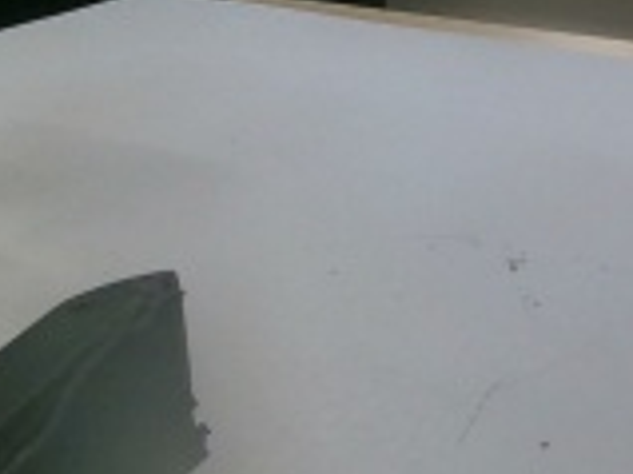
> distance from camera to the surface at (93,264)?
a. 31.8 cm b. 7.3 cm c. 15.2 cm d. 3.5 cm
a.
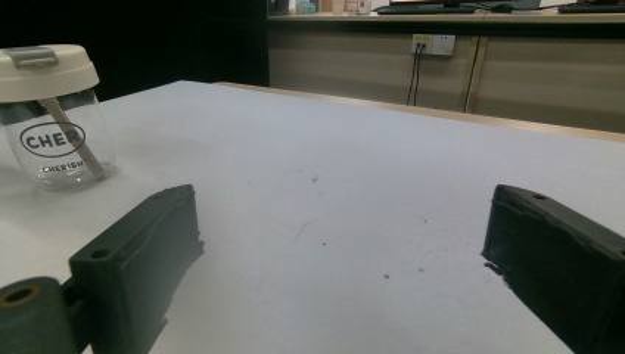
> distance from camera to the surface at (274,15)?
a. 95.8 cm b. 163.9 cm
b.
